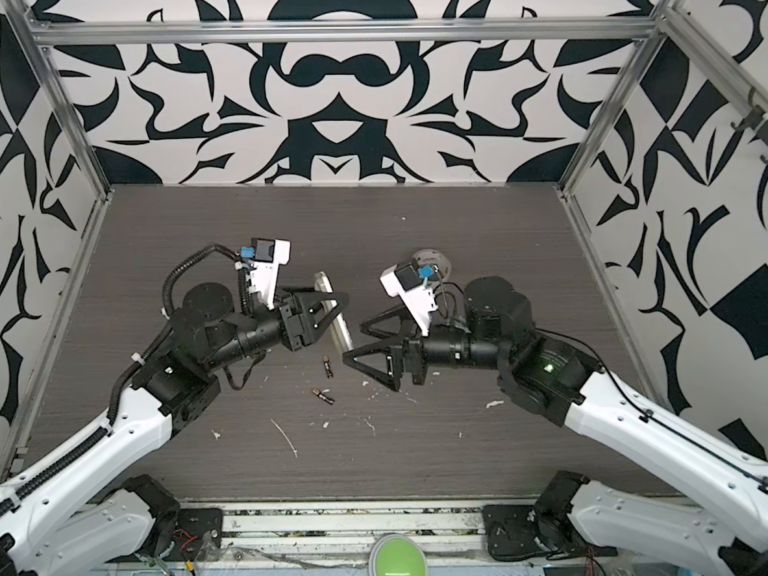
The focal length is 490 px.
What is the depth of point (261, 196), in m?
1.227
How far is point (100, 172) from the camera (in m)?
1.224
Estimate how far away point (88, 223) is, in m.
1.225
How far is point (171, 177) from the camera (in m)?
1.257
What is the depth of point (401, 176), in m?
1.257
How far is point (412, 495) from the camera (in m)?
0.795
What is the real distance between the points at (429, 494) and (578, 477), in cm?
23.3
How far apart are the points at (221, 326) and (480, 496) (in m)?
0.548
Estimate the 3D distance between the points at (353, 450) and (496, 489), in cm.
23.9
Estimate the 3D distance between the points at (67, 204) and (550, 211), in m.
1.147
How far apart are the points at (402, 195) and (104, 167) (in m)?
0.752
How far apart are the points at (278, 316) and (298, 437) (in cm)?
33.3
